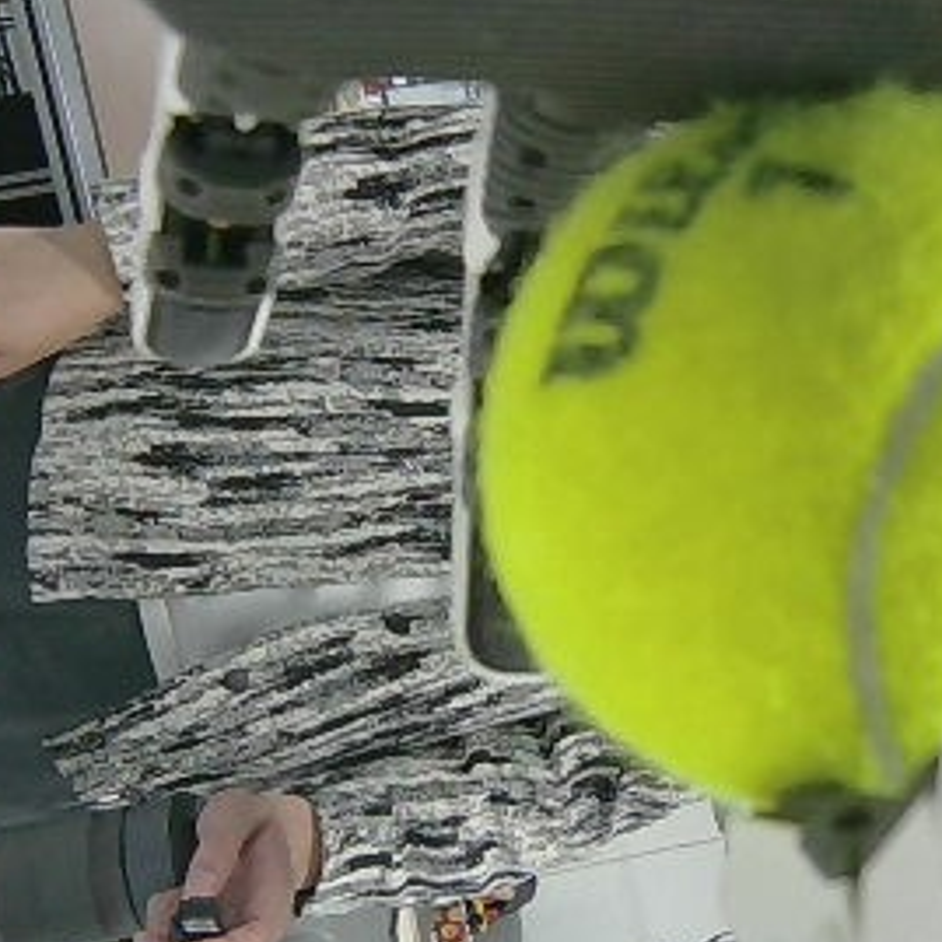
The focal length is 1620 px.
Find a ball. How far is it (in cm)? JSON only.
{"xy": [761, 449], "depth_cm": 10.3}
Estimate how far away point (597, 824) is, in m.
1.08
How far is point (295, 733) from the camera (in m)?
1.03
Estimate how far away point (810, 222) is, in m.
0.10
